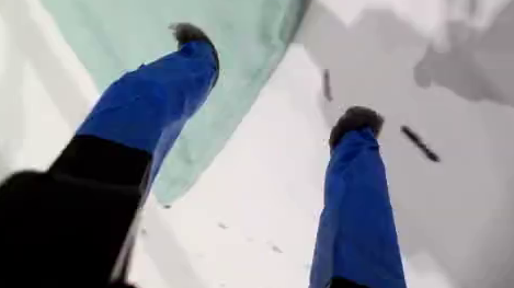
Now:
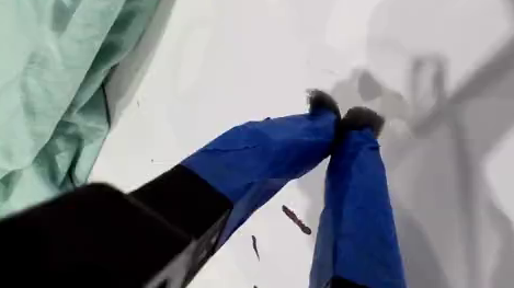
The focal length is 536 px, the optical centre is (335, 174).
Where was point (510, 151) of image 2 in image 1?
out of view
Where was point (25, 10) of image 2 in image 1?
out of view
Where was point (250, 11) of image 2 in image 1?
out of view
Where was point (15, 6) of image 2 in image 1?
out of view
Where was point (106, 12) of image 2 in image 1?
out of view
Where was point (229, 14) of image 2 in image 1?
out of view
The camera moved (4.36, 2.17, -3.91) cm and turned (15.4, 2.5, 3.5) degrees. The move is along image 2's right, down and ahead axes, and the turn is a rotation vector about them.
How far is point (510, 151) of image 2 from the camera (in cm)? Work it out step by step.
Match in image 1: out of view, so can't triangulate
Estimated depth ≈ 16.6 cm
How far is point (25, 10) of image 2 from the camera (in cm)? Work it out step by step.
Match in image 1: out of view, so can't triangulate
Estimated depth ≈ 30.0 cm
